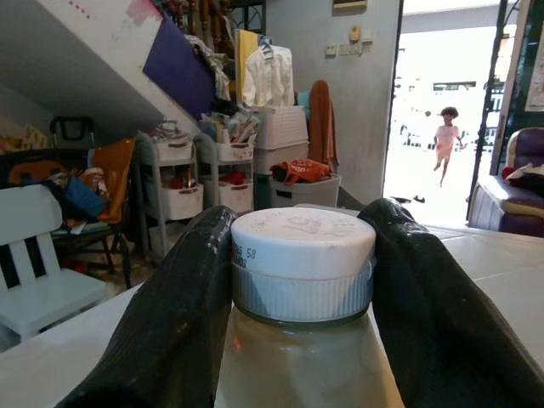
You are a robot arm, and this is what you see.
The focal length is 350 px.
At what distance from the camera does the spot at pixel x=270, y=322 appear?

3.0 in

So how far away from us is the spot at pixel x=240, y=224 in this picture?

3.4 in

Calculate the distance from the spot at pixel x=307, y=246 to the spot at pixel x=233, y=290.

0.9 in

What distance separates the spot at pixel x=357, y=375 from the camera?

3.1 in

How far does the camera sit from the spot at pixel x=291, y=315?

2.9 in

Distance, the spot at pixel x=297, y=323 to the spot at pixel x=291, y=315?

0.1 in

